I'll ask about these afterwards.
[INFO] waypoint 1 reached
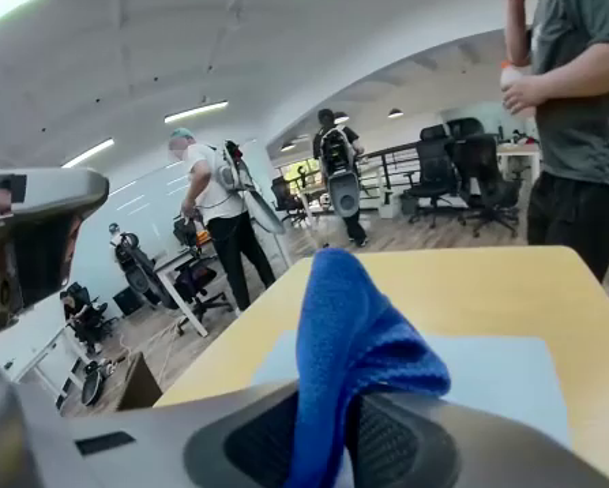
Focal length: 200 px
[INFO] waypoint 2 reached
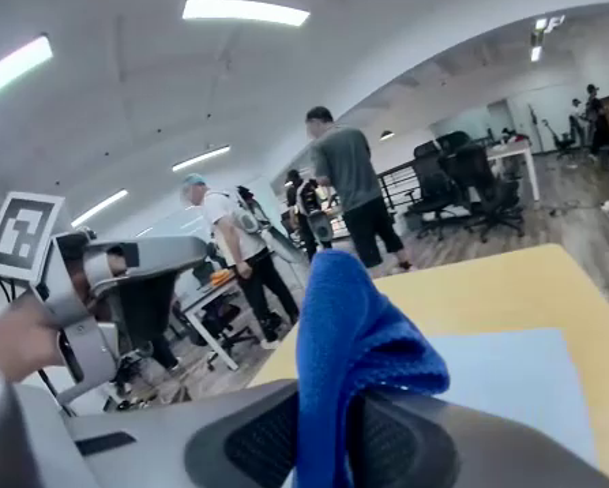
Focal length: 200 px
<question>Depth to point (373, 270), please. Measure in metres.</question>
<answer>2.33</answer>
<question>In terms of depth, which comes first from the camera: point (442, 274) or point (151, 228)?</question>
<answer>point (442, 274)</answer>
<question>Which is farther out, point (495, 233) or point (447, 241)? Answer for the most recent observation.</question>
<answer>point (447, 241)</answer>
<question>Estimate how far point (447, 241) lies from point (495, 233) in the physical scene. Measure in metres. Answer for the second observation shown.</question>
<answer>0.54</answer>
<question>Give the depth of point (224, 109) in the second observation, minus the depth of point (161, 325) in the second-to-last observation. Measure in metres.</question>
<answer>1.58</answer>
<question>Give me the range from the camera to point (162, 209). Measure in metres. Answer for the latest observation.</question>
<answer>4.44</answer>
